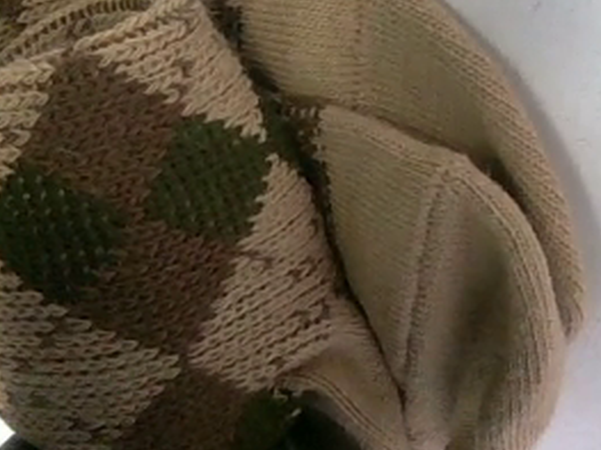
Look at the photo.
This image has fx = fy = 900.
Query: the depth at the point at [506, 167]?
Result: 105 millimeters.
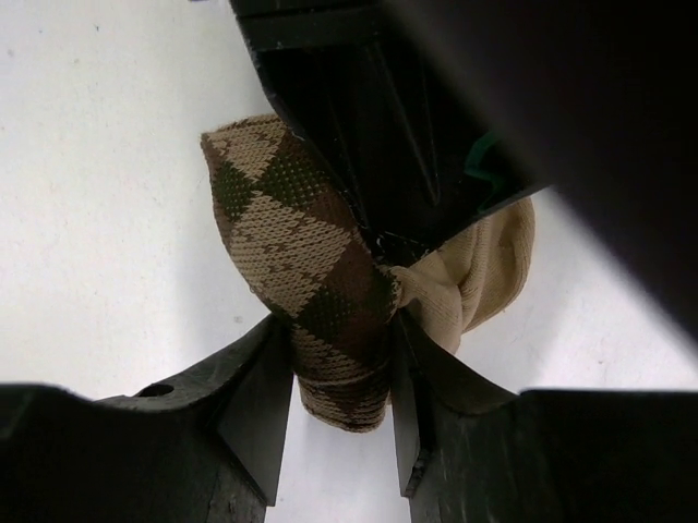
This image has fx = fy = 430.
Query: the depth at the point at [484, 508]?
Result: 46 millimeters.
